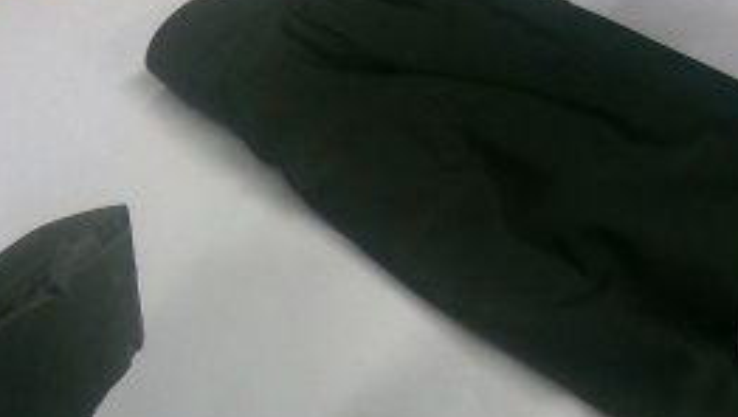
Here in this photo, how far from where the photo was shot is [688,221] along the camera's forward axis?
0.242 meters

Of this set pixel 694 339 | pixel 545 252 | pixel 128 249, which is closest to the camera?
pixel 128 249

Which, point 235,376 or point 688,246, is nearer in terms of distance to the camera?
point 235,376

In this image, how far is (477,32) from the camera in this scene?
11.67 inches

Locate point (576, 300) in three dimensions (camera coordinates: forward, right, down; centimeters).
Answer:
(20.2, 6.9, 3.1)

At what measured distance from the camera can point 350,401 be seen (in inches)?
7.70

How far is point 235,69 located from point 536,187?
133mm

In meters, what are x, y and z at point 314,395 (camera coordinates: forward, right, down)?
(0.195, -0.017, 0.060)

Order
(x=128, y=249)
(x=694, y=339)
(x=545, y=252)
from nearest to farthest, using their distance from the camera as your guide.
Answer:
(x=128, y=249) → (x=694, y=339) → (x=545, y=252)

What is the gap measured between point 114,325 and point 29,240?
15mm

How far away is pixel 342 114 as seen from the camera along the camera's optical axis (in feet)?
0.826

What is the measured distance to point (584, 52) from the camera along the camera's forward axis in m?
0.293

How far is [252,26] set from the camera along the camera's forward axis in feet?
0.866

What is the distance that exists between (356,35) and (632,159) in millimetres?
134

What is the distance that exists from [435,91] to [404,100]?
0.016 m

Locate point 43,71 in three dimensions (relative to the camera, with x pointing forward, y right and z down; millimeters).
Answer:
(264, -139, -59)

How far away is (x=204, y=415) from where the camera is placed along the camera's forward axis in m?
0.189

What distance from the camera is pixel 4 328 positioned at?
62mm

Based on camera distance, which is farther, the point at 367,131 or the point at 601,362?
the point at 367,131

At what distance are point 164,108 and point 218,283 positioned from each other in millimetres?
87

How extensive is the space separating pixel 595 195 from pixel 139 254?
0.178 m

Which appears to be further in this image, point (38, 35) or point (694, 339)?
point (38, 35)

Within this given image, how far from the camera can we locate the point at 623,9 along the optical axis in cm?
32.4
